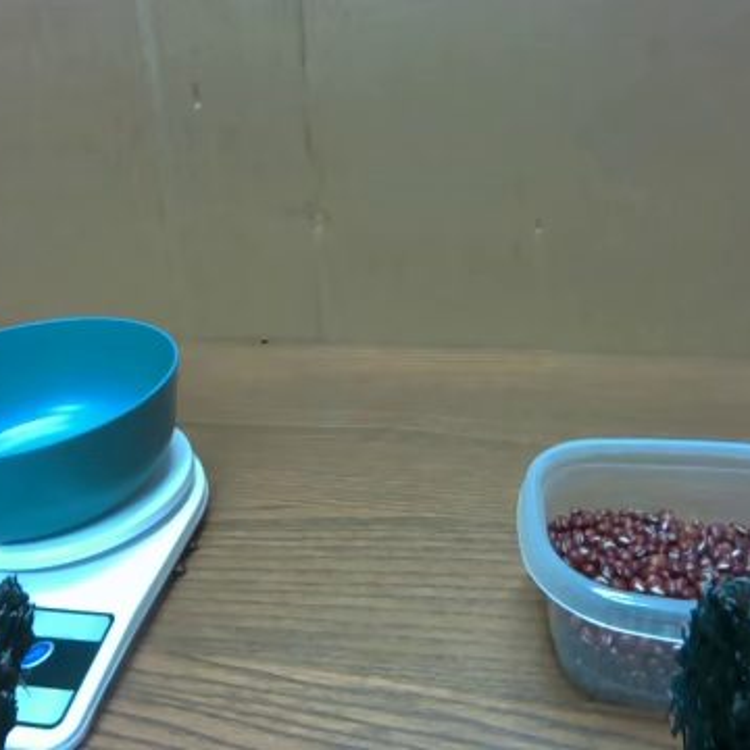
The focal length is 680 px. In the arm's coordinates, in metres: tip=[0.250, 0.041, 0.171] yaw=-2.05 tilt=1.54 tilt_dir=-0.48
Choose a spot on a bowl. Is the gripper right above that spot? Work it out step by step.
Bowl: at (9, 434)
Where the gripper would land: below the picture
Offset right in the picture ≈ -0.230 m
Offset up in the picture ≈ 0.292 m
Picture right, in the arm's axes = (cos(yaw), sin(yaw)) = (cos(-2.05), sin(-2.05)) = (-0.461, -0.887)
Picture up, in the arm's axes = (-sin(yaw), cos(yaw)) = (0.887, -0.461)
Move = offset right · picture right + offset up · picture up = -0.230 · (-0.461, -0.887) + 0.292 · (0.887, -0.461) = (0.365, 0.069) m
New position = tip + move = (0.250, 0.041) + (0.365, 0.069) = (0.615, 0.110) m
Distance to move = √(0.365² + 0.069²) = 0.371 m
Lined up (within 0.02 m)? 0.371 ≥ 0.02, so no
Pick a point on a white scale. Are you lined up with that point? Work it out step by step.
White scale: at (98, 571)
Where the gripper would land: below the picture
Offset right in the picture ≈ -0.142 m
Offset up in the picture ≈ 0.191 m
Picture right, in the arm's axes = (cos(yaw), sin(yaw)) = (cos(-2.05), sin(-2.05)) = (-0.461, -0.887)
Picture up, in the arm's axes = (-sin(yaw), cos(yaw)) = (0.887, -0.461)
Move = offset right · picture right + offset up · picture up = -0.142 · (-0.461, -0.887) + 0.191 · (0.887, -0.461) = (0.235, 0.038) m
New position = tip + move = (0.250, 0.041) + (0.235, 0.038) = (0.485, 0.079) m
Distance to move = √(0.235² + 0.038²) = 0.238 m
Lined up (within 0.02 m)? 0.238 ≥ 0.02, so no
